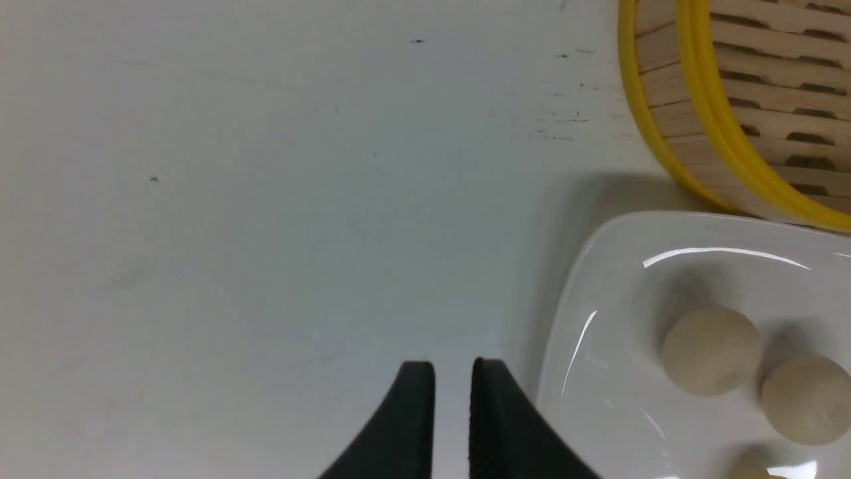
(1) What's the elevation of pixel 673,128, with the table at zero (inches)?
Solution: 1.1
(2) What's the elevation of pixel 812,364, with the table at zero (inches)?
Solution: 1.4
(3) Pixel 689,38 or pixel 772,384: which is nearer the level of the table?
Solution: pixel 772,384
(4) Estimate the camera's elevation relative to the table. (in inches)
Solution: 12.1
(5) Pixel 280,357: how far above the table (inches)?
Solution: 0.0
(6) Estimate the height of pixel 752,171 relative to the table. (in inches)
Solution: 2.5
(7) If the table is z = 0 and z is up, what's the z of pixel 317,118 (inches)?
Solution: 0.0
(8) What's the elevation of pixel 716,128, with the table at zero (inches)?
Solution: 2.4
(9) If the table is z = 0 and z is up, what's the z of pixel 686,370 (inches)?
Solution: 1.5
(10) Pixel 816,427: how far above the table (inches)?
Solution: 1.6
